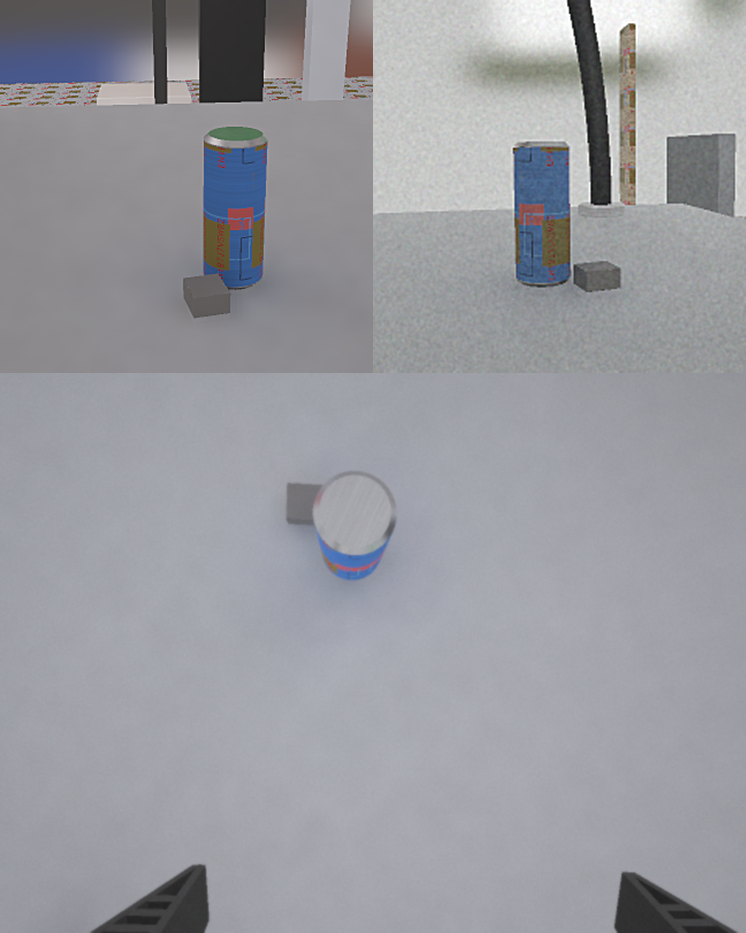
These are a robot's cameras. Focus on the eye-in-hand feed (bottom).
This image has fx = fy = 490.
Q1. What planar nudge makes the fingers point straight at the can seen at 353,522? Use cm.
A1. 2.3 to the left and 9.7 up

Q2. State whether the block seen at 301,503 appears left or right of the gripper.
A2. left

Q3. Moving forward 72 centimeters along where it's aimed, does the hand stay short of the block seen at 301,503?
A3. no

Q4. My camera shows the block seen at 301,503; should I move up or down in this frame to point straight at it?
A4. up

Q5. Looking down the gripper's axis, how far ahead of the tips is the can seen at 353,522? Use cm. Digits only.
A5. 21.2

